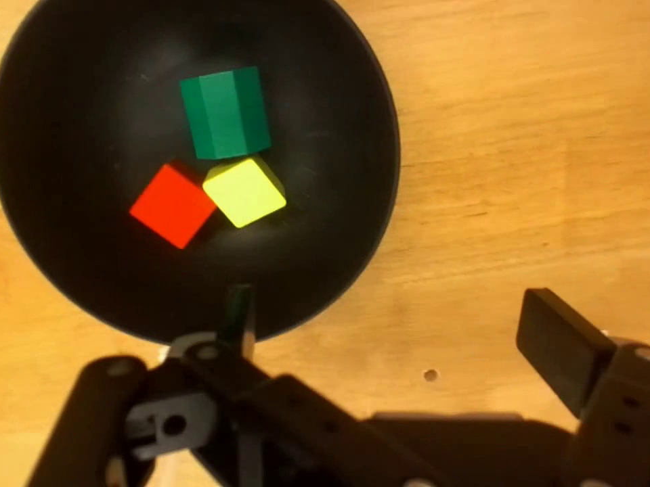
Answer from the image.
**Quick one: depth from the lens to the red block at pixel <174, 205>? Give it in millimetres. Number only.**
250

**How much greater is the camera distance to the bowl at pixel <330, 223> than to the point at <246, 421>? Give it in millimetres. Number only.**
168

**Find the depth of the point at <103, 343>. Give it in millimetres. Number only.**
301

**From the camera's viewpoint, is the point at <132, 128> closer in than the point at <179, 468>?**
Yes

